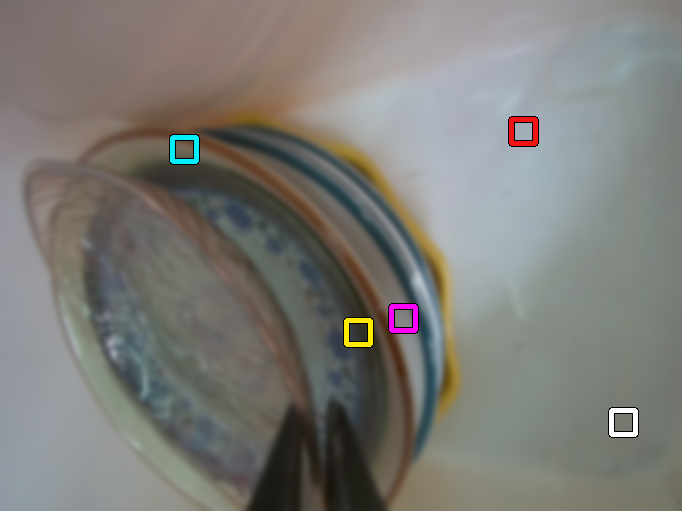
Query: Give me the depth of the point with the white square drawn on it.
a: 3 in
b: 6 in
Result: b
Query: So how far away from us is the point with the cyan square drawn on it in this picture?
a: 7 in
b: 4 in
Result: b
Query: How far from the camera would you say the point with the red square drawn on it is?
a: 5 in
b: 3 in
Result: a
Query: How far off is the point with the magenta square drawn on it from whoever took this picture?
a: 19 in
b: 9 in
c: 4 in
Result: c
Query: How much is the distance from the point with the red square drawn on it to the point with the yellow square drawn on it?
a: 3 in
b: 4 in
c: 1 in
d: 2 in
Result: b
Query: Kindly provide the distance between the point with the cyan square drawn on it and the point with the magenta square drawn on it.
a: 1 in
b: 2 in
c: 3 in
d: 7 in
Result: c
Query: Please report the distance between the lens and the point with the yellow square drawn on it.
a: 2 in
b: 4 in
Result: b
